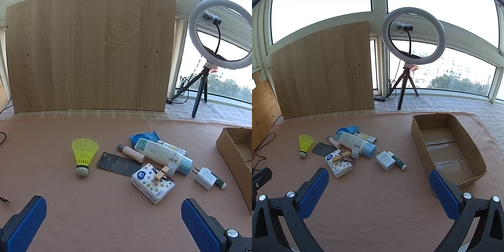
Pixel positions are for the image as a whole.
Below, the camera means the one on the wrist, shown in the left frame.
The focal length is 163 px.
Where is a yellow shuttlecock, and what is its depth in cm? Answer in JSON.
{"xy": [83, 155], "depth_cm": 34.8}
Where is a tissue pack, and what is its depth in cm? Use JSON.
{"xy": [152, 183], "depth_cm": 31.2}
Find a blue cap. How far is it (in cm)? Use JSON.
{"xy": [185, 165], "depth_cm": 35.1}
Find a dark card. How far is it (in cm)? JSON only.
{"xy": [118, 164], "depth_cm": 37.7}
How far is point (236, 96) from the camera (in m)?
0.669
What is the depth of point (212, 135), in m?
0.473
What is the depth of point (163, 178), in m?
0.320
